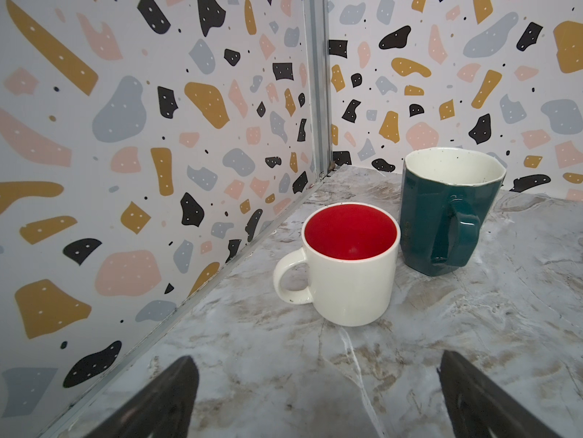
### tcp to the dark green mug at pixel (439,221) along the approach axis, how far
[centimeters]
approximately 13 centimeters

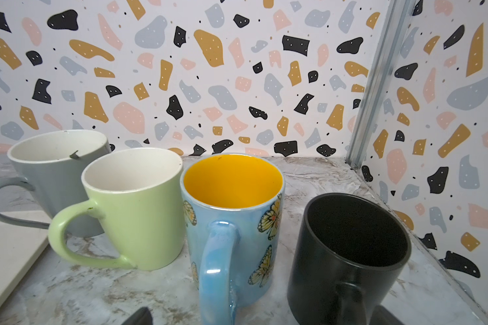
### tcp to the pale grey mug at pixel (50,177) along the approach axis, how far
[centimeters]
approximately 13 centimeters

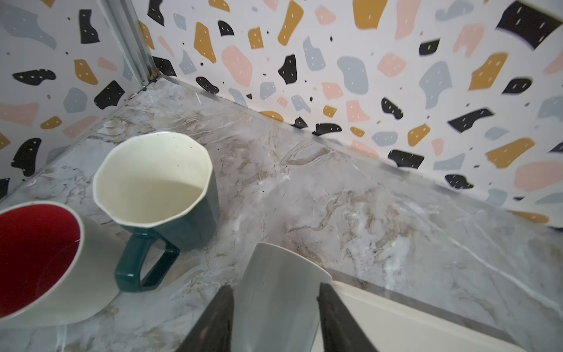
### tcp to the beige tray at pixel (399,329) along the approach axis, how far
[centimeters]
approximately 6 centimeters

